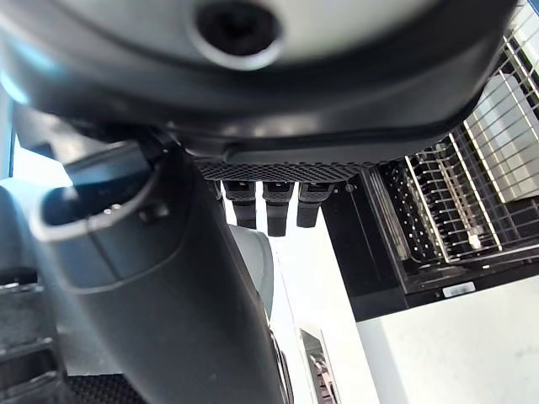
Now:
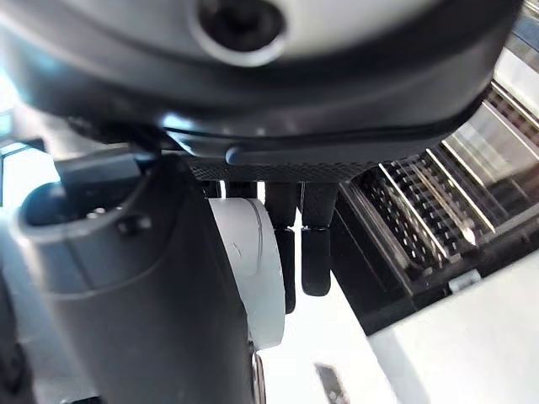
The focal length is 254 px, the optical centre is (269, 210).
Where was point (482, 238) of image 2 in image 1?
[486, 252]
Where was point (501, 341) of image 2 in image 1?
[476, 349]
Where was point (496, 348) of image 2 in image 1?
[469, 354]
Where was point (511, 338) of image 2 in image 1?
[486, 349]
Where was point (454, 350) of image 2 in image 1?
[431, 348]
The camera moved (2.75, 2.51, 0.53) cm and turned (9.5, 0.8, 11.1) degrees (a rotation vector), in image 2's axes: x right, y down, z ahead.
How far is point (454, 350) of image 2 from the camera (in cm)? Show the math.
In image 1: (431, 348)
Lens distortion: small
Without the rotation = (431, 348) rotated by (-9.5, -0.8, -11.1) degrees = (472, 368)
Parallax in x = 472 - 454 = 18 px
Pixels from centre = 472 - 269 = 203 px
Depth = (focal length * move right - pixels from centre * move ahead) / parallax = (254 * 2.75 - 203 * 0.53) / 18 = (698.5 - 107.59) / 18 = 590.91 / 18 = 32.8 cm
